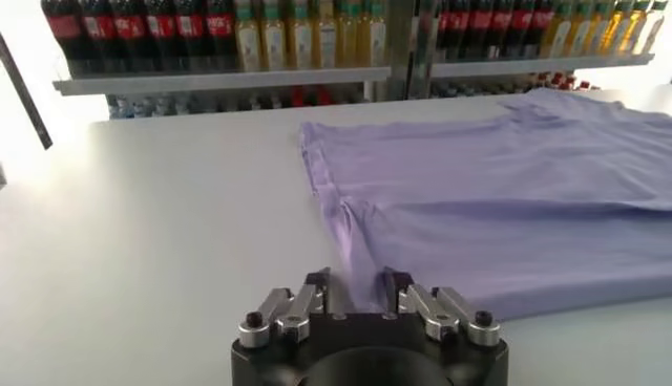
what is distance of pixel column 21, row 222 to the camera
Pixel column 21, row 222 sits about 27.7 centimeters away.
Quick one: pixel column 320, row 191 or pixel column 189, row 55, which is farther out from the camera?
Pixel column 189, row 55.
how far away is pixel column 138, row 226 from the camera in this shot
27.8 centimeters, roughly.
Along the viewing direction, how far away is pixel column 518, row 330?
Pixel column 518, row 330 sits about 20.9 centimeters away.
Estimate depth: pixel column 663, row 194.
It's roughly 32.2 centimeters from the lens.
Estimate the camera's range to pixel column 124, row 22.
83.6 centimeters or so.
